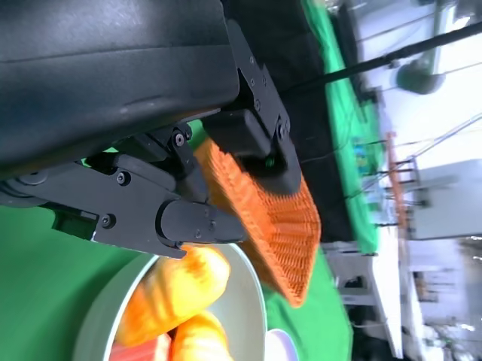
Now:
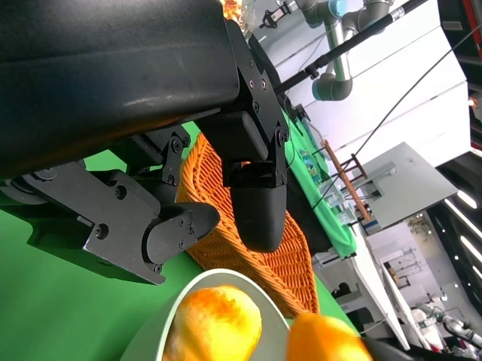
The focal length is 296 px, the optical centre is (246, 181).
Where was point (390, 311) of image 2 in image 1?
[394, 318]
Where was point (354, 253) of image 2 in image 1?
[375, 253]
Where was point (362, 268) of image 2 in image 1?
[378, 269]
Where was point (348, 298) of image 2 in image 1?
[358, 292]
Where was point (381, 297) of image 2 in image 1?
[390, 302]
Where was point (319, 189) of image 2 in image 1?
[362, 181]
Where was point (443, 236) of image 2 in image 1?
out of view
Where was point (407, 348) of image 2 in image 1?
[400, 357]
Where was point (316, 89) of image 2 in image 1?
[400, 76]
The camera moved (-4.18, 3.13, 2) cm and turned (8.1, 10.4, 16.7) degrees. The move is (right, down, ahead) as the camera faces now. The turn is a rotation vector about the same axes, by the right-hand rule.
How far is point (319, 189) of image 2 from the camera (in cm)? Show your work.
Same point in image 1: (362, 181)
Lens distortion: small
Corrected for the turn = (362, 181) rotated by (-8.1, -10.4, -16.7) degrees = (306, 197)
Shift in x = 306 - 319 = -13 px
Pixels from centre = 306 - 246 = 60 px
Depth = (focal length * move right - pixels from centre * move ahead) / shift = (296 * (-4.18) - 60 * 2) / (-13) = (-1237.28 - 120) / (-13) = -1357.28 / (-13) = 104.4 cm
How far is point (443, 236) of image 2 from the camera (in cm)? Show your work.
Same point in image 1: out of view, so can't triangulate
Depth ~ 516.9 cm
